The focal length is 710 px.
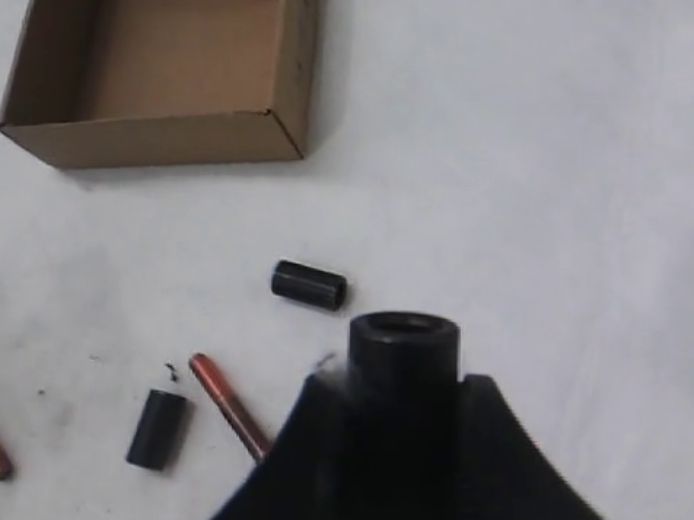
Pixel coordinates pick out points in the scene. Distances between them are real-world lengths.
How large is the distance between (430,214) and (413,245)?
0.059ft

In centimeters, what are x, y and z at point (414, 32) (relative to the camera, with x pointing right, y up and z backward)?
(3.7, 12.5, -38.0)

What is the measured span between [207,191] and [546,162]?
177 mm

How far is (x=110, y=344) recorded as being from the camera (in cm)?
37.0

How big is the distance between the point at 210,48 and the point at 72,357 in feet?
0.60

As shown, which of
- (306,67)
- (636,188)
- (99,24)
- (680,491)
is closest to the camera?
(680,491)

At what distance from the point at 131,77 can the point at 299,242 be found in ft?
0.49

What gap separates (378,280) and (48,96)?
0.686ft

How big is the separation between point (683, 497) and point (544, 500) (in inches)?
9.66

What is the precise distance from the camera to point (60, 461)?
1.175 feet

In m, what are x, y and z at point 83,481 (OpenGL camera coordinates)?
(-0.122, -0.103, -0.352)

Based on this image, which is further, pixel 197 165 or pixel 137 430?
pixel 197 165

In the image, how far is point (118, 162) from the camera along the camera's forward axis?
15.51 inches

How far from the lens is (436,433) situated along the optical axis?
0.348 feet

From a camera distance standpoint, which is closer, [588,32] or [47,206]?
[588,32]

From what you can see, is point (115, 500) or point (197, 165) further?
point (197, 165)

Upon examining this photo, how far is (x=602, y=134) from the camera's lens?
33.7cm

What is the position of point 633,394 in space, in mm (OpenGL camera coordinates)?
(122, -57, -300)

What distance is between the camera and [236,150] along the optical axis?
36.9 centimetres

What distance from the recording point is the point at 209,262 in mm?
370

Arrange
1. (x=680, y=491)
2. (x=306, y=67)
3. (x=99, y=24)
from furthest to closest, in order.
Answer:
(x=99, y=24)
(x=306, y=67)
(x=680, y=491)

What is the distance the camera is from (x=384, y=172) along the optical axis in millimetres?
360

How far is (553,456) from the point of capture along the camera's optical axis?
301 millimetres
